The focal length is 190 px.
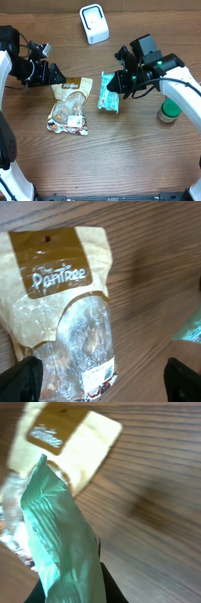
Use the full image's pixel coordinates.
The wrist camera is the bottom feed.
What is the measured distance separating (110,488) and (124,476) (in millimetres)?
22

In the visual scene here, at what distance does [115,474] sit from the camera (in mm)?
222

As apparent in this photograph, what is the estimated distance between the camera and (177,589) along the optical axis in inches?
7.92

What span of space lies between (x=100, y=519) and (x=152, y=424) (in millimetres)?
119

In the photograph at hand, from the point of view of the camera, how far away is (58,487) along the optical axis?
0.076 meters

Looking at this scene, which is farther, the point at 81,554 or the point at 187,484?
the point at 187,484

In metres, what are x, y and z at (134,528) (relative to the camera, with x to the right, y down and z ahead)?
(0.037, 0.029, 0.217)

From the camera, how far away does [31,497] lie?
68 millimetres

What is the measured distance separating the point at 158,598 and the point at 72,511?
181 mm

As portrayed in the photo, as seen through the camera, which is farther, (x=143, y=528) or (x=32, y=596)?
(x=143, y=528)

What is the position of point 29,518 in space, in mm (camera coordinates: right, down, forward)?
(-25, 6, 66)

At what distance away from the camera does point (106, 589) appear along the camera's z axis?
0.067 metres

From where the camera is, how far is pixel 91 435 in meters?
0.211

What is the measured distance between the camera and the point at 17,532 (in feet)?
0.853

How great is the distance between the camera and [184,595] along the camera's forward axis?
0.199 m

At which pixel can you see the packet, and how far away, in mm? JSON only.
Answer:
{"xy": [66, 538], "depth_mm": 69}

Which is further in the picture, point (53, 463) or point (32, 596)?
point (53, 463)
